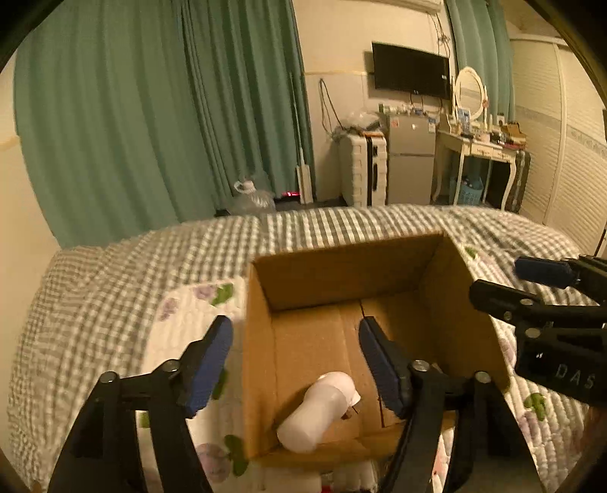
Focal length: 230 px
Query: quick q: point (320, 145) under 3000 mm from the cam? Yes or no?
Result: Yes.
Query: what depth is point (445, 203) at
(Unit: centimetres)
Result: 179.1 cm.
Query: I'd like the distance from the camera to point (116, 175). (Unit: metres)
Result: 0.827 m.
